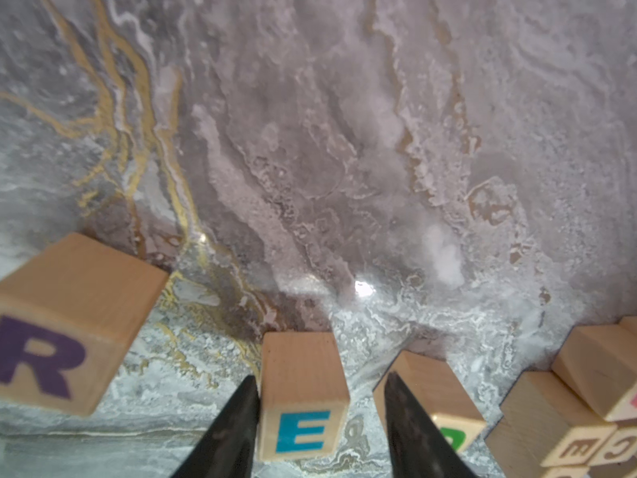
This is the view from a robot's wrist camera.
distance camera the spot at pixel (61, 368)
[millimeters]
about 67 millimeters
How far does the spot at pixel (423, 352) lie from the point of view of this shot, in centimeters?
about 12.9 centimeters
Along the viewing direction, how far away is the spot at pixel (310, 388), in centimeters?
about 9.1 centimeters
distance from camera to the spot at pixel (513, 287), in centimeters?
about 12.1 centimeters
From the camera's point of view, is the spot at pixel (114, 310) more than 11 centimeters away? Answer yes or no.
no
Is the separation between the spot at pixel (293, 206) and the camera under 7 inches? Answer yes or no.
yes
